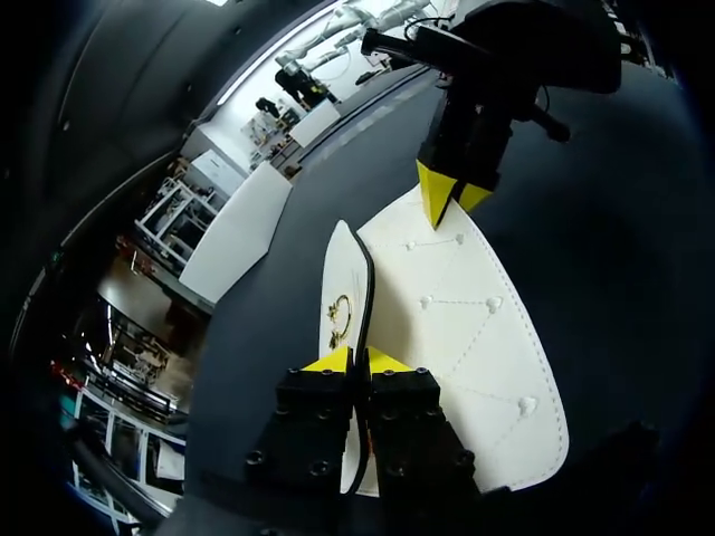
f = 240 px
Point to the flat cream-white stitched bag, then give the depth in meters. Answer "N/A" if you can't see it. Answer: (469,336), 0.089 meters
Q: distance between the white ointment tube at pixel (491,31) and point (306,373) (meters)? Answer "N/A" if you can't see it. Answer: N/A
